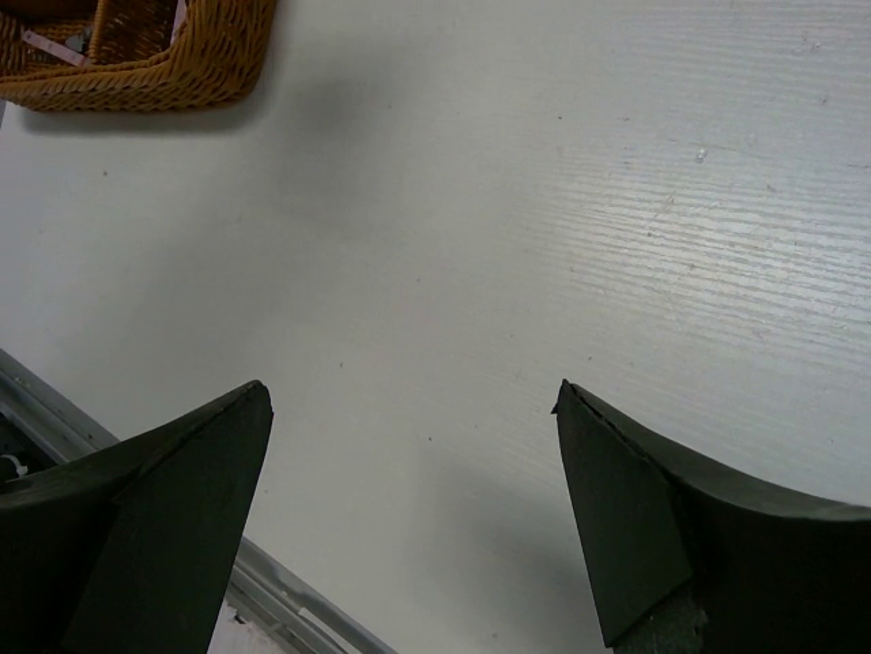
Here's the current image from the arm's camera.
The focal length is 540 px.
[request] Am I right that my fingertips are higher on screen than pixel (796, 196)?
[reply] No.
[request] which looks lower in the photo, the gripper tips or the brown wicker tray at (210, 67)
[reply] The gripper tips.
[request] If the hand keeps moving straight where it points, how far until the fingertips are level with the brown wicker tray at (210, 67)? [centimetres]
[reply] About 28.0 centimetres.
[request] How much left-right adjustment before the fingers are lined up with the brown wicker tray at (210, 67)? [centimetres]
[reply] Left 14.7 centimetres.
